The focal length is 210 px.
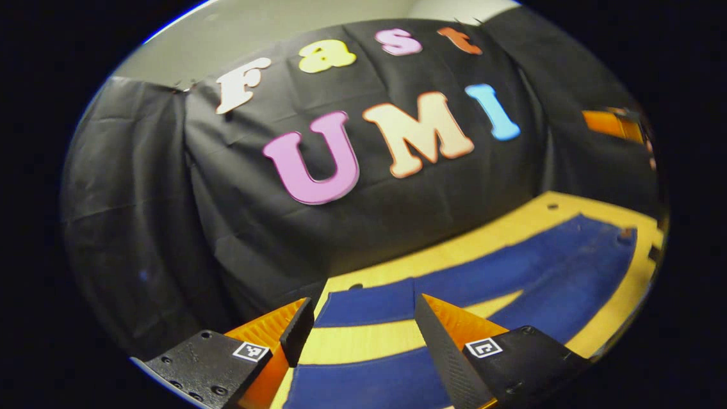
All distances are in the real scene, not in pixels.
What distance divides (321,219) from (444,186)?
427mm

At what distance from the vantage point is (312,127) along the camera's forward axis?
59.2cm

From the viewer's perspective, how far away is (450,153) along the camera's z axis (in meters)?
0.63

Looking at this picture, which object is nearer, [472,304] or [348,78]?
[472,304]

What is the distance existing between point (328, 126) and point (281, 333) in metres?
0.62

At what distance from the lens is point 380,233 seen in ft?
2.22

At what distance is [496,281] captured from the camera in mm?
394

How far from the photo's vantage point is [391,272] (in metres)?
0.67

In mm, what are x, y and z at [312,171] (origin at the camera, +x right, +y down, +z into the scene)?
(-157, -117, 618)

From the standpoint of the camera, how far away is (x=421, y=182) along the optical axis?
63.5 centimetres

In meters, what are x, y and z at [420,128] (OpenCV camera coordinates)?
(0.184, -0.279, 0.605)

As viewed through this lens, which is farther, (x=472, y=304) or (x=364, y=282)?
(x=364, y=282)

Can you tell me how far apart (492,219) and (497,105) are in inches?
21.52

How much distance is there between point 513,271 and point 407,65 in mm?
831

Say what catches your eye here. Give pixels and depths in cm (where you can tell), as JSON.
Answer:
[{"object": "jeans", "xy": [503, 280], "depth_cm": 38.2}, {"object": "black cloth wall", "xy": [144, 223]}, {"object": "table", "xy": [464, 245], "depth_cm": 65.8}]

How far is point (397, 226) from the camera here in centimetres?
67.2

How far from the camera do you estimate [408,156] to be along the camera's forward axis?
619 millimetres
